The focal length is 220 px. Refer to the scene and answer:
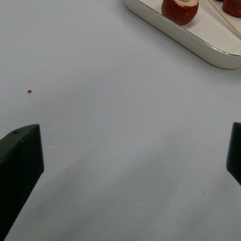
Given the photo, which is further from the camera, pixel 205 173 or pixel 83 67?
pixel 83 67

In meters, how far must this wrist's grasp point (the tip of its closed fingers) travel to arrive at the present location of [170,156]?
0.034

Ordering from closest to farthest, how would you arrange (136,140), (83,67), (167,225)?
(167,225) < (136,140) < (83,67)

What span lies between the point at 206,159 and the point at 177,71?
0.074m

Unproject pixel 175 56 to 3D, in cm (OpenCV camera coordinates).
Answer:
(4.5, -5.3, 18.3)

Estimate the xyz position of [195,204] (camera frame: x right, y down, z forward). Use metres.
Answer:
(0.040, 0.045, 0.117)

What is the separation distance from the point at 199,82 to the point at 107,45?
0.081 metres

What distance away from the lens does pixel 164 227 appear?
0.361ft

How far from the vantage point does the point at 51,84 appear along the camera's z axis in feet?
0.512

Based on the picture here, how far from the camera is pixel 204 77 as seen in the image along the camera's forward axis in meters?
0.172

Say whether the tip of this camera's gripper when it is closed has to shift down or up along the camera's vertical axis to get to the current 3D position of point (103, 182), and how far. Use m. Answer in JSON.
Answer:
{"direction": "down", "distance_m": 0.027}

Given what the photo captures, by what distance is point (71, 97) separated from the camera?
0.495ft

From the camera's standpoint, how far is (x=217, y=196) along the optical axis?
0.121m

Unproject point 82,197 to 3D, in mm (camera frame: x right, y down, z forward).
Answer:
(-20, 41, 115)

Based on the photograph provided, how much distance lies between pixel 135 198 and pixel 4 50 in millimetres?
153

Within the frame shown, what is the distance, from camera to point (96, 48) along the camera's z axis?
0.596 feet

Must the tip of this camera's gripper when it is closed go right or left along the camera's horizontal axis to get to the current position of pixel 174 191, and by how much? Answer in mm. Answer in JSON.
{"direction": "right", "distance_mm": 24}

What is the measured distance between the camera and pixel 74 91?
0.155 metres

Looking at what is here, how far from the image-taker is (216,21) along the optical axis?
8.31 inches

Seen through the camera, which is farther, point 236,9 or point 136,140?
point 236,9

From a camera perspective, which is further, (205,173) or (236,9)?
(236,9)

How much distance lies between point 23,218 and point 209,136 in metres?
0.118

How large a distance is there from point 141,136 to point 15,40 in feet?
0.445

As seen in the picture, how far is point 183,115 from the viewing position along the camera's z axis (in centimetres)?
15.0

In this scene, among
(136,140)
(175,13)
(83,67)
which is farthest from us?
(175,13)

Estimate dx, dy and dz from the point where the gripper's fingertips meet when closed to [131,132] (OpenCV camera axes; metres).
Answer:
(0.001, 0.000, 0.026)

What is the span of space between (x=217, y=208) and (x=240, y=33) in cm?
16.3
